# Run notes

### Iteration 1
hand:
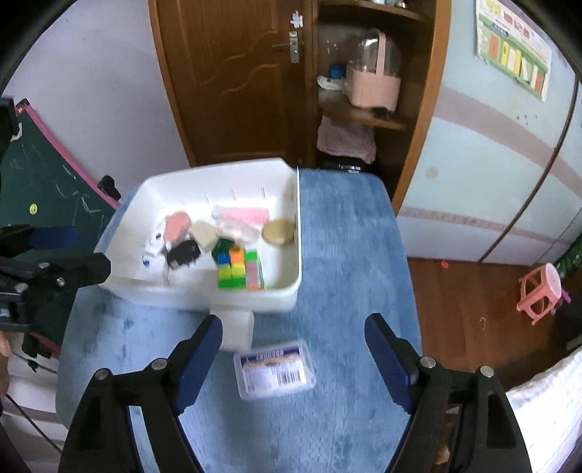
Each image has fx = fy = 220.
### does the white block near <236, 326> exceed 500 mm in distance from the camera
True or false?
False

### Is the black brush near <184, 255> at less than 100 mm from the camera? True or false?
False


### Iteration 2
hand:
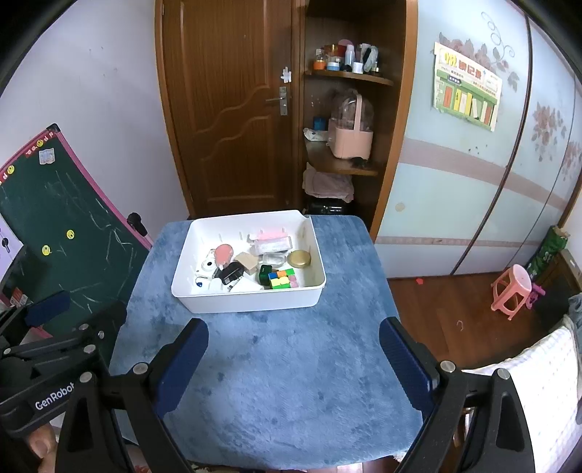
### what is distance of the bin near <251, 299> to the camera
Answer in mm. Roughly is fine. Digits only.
417

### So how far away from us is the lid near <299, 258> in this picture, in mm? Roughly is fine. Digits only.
545

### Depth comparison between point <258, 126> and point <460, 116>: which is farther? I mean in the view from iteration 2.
point <258, 126>

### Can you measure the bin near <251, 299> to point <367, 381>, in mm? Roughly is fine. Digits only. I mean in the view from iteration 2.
269

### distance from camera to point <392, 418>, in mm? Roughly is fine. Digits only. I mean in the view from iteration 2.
296

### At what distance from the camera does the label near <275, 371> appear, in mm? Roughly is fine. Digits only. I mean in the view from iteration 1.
223

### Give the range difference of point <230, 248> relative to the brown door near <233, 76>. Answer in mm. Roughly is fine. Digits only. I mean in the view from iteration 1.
-581

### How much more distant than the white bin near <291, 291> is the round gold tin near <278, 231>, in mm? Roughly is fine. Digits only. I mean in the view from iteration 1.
130

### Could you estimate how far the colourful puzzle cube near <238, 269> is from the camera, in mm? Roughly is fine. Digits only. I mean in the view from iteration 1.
274

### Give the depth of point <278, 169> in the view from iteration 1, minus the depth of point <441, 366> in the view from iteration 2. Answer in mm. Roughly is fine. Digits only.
296

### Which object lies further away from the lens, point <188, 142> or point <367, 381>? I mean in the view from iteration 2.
point <188, 142>

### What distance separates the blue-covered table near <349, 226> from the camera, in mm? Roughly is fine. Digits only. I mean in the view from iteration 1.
375

